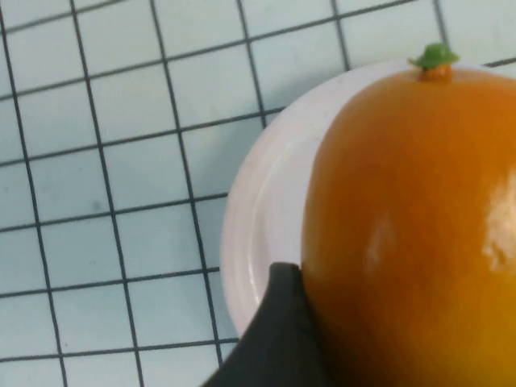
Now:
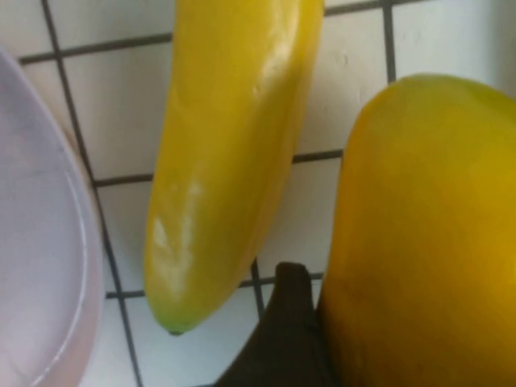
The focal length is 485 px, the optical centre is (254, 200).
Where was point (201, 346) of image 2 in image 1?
out of view
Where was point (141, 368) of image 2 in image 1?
out of view
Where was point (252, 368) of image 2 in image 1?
on the gripper
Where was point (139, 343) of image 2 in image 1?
out of view
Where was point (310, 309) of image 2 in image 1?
on the gripper
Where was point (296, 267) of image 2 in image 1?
on the gripper
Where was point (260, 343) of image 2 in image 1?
on the gripper
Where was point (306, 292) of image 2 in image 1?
on the gripper
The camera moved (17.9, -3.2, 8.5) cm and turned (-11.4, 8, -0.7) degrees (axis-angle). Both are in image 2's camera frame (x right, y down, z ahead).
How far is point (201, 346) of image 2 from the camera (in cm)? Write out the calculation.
Match in image 1: out of view, so can't triangulate
Depth by eye ≈ 19.3 cm
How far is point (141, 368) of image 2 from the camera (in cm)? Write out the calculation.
Match in image 1: out of view, so can't triangulate
Depth by eye ≈ 19.8 cm
